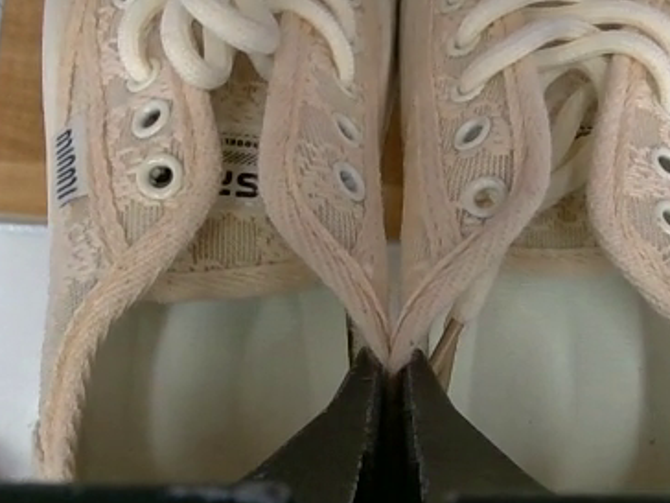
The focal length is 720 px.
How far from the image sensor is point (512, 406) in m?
0.17

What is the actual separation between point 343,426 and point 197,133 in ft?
0.24

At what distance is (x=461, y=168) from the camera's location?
0.15m

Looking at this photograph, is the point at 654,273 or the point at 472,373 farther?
the point at 472,373

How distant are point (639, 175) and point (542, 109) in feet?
0.08

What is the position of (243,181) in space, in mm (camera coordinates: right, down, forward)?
(-20, -15, 163)

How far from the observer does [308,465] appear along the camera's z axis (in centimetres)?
8.8

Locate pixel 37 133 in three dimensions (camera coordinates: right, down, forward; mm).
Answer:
(-108, -43, 276)

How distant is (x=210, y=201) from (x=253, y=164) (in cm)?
2.0

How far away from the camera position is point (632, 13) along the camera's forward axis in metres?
0.15

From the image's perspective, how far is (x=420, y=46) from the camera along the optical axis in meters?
0.17

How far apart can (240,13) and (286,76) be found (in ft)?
0.05

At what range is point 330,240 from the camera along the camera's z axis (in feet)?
0.47

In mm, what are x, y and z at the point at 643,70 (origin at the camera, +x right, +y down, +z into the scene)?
(67, -39, 152)

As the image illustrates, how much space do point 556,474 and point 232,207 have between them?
0.10 m

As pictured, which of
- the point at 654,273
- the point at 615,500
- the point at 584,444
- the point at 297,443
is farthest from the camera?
the point at 584,444

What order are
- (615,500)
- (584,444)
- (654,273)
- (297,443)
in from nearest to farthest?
(615,500)
(297,443)
(654,273)
(584,444)

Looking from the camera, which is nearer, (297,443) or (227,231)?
(297,443)

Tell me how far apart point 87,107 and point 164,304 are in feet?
0.15

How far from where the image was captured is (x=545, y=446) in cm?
16.3

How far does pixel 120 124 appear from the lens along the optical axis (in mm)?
154

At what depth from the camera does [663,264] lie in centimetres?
13.7

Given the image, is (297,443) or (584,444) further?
(584,444)
